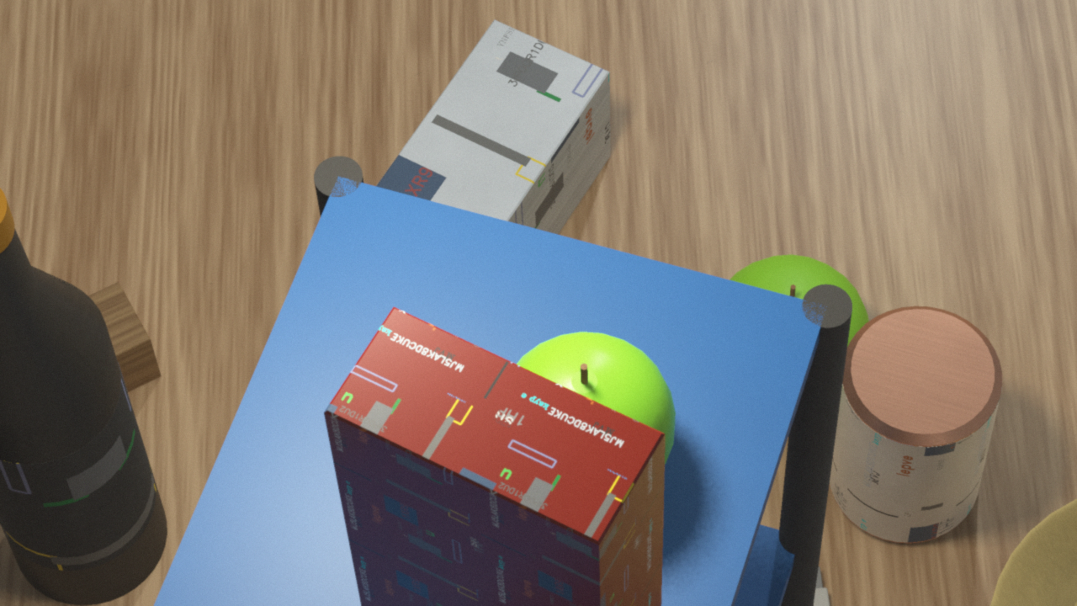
Along the camera's viewing axis, the spot at pixel 647,290 is 1.03 m out.
The can at 914,423 lies at roughly 1.31 m from the camera.
The spot at pixel 506,34 sits 1.47 m from the camera.
The spot at pixel 80,459 is at a depth of 1.28 m.
The camera is separated from the spot at pixel 888,511 by 1.37 m.
